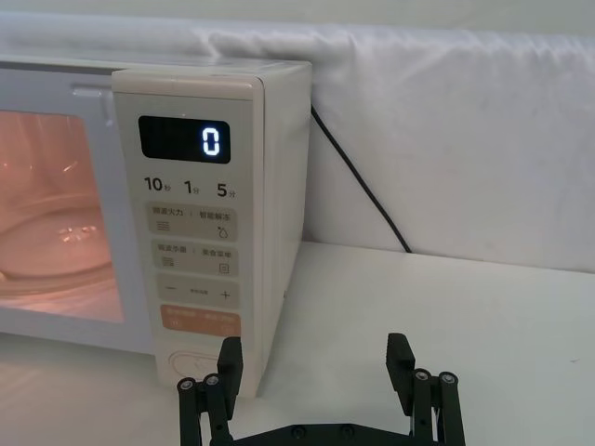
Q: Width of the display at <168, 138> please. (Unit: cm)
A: 2.3 cm
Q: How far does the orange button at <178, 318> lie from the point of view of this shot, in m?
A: 0.264 m
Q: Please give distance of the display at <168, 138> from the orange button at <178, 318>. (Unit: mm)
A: 131 mm
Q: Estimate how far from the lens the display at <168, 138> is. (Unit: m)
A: 0.206 m
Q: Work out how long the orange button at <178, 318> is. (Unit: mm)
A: 59 mm
